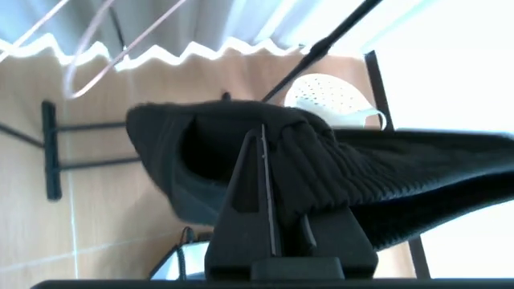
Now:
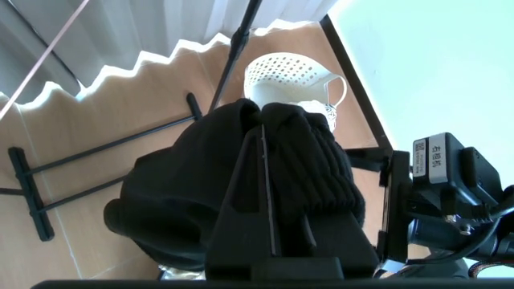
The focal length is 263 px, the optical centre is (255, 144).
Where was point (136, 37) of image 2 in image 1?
[193, 26]
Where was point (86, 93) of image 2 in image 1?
[127, 66]
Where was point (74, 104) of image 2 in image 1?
[113, 74]
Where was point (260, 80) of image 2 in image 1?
[298, 98]
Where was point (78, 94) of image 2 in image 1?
[119, 63]
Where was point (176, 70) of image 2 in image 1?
[219, 67]
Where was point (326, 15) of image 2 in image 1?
[372, 51]
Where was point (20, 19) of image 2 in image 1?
out of view
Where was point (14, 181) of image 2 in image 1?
[39, 133]
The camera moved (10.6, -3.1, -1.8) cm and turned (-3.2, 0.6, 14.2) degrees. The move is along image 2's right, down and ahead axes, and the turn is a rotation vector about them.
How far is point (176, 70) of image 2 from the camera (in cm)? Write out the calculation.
Match in image 1: (219, 67)
Lens distortion: small
With the camera's turn undone = (219, 67) rotated by (3.2, -0.6, -14.2) degrees = (196, 63)
Parallax in x = 196 - 176 = 20 px
Pixels from centre = 196 - 255 = -59 px
Depth = (focal length * move right - pixels from centre * move ahead) / parallax = (263 * 10.6 - (-59) * (-1.8)) / 20 = (2787.8 - 106.2) / 20 = 2681.6 / 20 = 134.1 cm
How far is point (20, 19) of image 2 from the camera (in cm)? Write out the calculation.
Match in image 1: out of view, so can't triangulate
Estimated depth ≈ 71.4 cm
